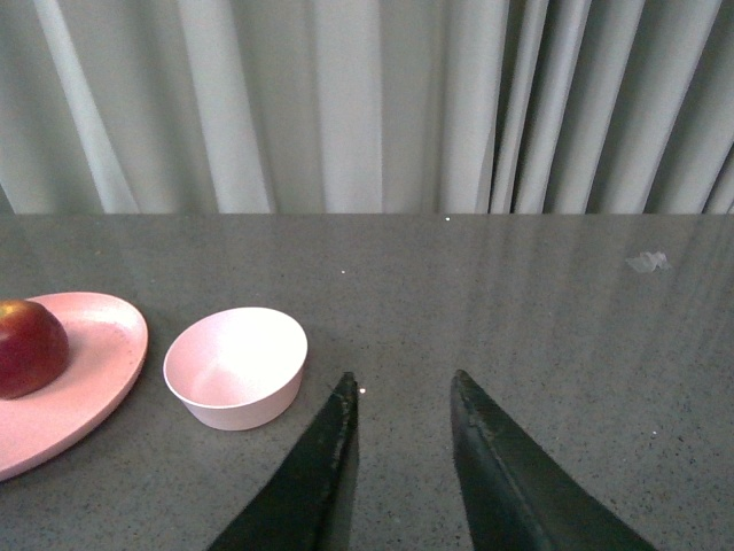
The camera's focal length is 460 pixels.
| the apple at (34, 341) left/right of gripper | left |
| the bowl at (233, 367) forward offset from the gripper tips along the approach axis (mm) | 253 |
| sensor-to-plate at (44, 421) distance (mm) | 374 |
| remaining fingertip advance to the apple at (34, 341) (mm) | 232 |
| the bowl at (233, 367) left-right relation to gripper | left |
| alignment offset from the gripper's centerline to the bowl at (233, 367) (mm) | 134 left and 214 down |
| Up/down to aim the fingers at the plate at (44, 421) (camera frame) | down |
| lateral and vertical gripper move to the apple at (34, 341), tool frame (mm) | 293 left and 169 down |
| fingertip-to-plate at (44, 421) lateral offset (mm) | 276 left |
